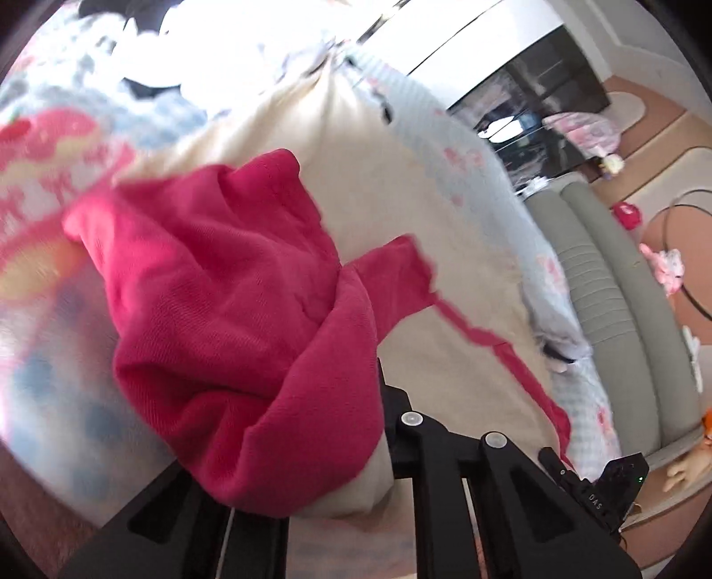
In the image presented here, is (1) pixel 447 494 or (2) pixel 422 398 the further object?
(2) pixel 422 398

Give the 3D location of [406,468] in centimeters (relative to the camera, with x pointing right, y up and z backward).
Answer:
(1.6, -4.9, -6.5)

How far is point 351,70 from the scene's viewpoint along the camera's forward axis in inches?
17.25

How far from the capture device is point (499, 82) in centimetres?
133.6

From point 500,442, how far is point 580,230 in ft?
4.82

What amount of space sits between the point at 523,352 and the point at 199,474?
0.47m

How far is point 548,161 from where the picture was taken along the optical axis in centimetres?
164.5

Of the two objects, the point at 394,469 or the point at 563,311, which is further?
the point at 563,311

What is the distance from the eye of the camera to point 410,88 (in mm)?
786

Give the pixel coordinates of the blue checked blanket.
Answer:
(49, 401)

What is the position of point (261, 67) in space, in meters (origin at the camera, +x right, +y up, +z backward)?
(-0.081, 0.209, -0.176)

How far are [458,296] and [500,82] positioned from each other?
6.916ft

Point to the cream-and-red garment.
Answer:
(401, 214)

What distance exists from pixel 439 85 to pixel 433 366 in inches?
82.54

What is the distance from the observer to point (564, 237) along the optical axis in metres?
1.01

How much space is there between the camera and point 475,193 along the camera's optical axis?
721 mm

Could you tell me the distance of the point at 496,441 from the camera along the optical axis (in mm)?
69

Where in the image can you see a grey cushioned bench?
(623,312)

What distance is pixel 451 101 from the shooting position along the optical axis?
5.110ft
